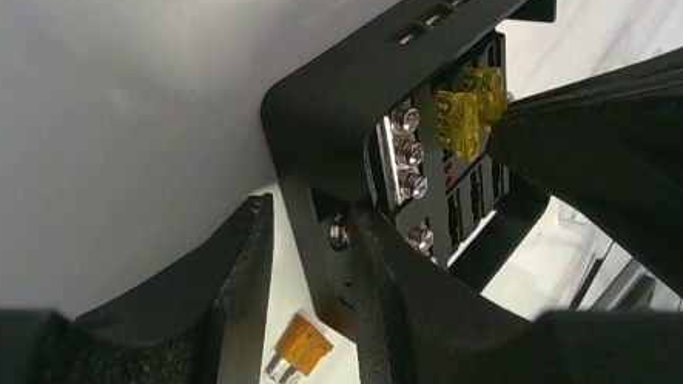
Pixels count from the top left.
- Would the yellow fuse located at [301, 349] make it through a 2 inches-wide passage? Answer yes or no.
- yes
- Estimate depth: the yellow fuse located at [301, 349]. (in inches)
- The yellow fuse located at [301, 349] sits about 7.0 inches away.
